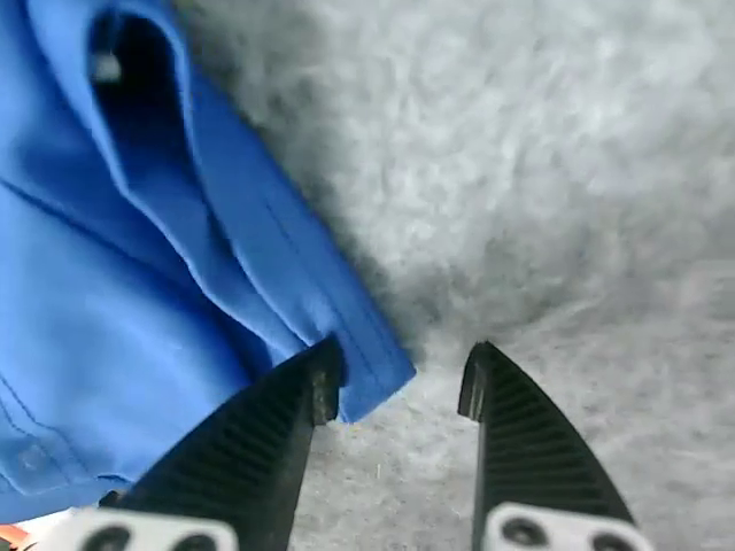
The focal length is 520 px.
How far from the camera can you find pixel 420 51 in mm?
85

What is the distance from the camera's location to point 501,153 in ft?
0.306

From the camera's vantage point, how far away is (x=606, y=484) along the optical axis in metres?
0.085

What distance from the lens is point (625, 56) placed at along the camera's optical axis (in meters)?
0.079

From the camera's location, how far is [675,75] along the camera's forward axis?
79mm

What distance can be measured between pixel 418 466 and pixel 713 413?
85 mm

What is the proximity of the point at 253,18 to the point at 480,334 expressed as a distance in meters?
0.081

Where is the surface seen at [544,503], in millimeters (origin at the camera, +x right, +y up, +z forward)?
(26, -36, 81)

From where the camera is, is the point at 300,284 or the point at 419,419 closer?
the point at 300,284

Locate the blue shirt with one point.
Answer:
[114,343]

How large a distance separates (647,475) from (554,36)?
0.121 metres

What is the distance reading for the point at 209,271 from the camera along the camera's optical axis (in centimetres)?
11.7

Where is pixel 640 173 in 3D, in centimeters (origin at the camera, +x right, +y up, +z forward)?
(4.5, 1.8, 9.0)

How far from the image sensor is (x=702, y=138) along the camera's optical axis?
8.4 cm

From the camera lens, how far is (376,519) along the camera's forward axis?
197 mm

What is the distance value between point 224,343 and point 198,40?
72mm

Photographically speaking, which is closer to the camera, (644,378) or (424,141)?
(424,141)

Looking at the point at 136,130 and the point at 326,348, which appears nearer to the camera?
the point at 136,130
